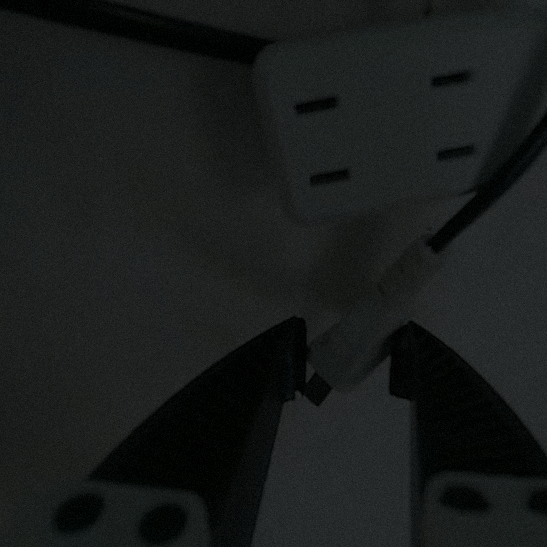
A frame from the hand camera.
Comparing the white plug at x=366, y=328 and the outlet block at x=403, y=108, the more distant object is the white plug.
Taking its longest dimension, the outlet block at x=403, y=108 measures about 1.9 inches.
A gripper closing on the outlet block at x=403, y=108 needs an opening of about 1.2 inches.
